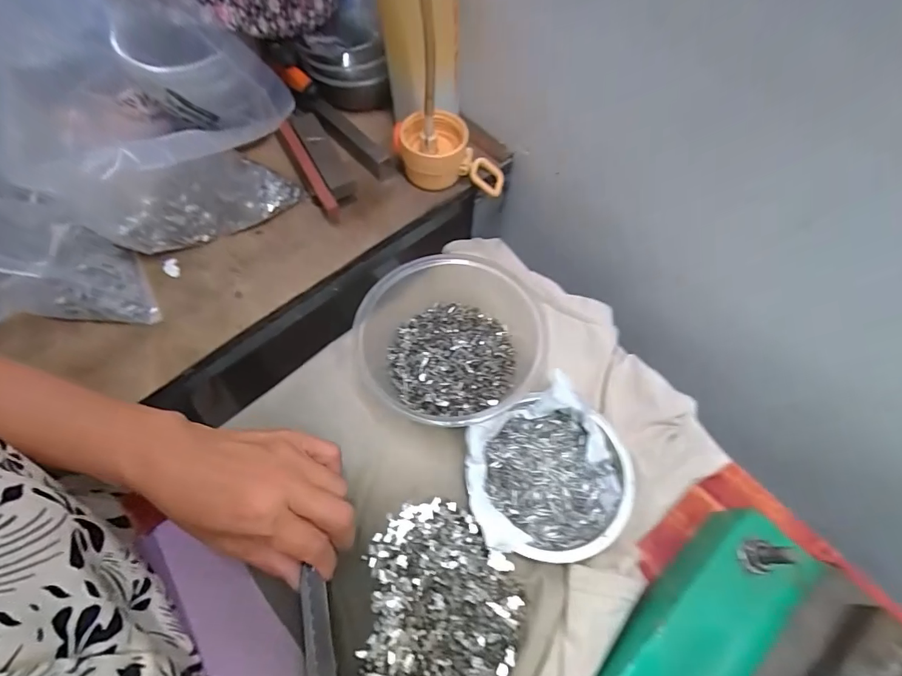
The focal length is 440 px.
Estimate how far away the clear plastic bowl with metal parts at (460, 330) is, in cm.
36.1
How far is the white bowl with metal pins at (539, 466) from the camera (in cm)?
33.2
